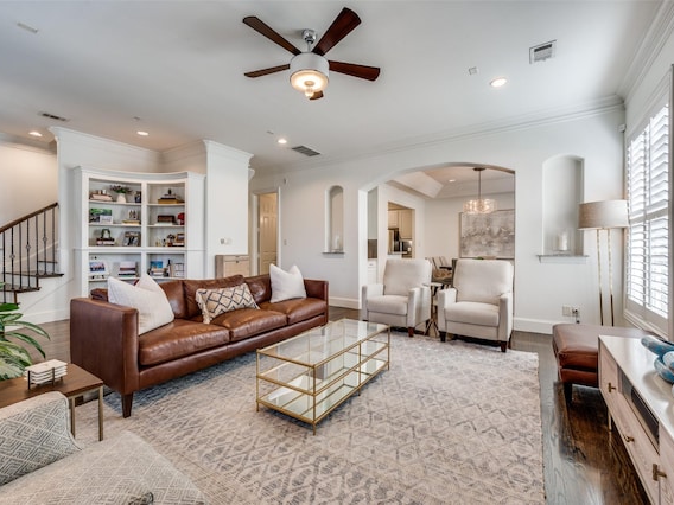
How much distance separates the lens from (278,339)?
333 cm

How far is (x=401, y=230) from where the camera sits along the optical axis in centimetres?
933

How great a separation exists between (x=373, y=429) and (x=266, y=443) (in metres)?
0.64

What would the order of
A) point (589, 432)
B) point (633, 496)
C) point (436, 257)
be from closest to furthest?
point (633, 496) → point (589, 432) → point (436, 257)

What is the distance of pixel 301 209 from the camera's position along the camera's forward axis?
6556 millimetres

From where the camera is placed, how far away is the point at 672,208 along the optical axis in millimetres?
2479

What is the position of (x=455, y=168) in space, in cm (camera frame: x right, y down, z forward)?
(258, -183, 722)

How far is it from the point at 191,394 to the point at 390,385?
155cm

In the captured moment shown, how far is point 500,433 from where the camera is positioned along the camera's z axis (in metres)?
2.00

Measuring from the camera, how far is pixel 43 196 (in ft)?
17.8

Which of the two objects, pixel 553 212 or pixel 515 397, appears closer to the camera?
pixel 515 397

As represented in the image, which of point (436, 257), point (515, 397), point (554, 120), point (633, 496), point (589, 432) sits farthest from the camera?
point (436, 257)

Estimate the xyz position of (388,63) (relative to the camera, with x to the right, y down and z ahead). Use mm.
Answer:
(481, -1773, 3079)

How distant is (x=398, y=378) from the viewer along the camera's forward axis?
276cm

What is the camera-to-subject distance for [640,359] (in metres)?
1.67

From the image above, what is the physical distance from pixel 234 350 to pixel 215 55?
264cm

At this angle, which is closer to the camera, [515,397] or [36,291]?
[515,397]

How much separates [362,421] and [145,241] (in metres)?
4.67

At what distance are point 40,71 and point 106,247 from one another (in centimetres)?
254

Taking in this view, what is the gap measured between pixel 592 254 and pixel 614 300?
58 centimetres

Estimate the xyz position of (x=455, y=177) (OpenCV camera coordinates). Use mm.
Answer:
(2886, -1844, 8083)

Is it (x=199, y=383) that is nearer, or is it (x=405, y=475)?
(x=405, y=475)

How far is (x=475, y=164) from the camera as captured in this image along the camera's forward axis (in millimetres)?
4813
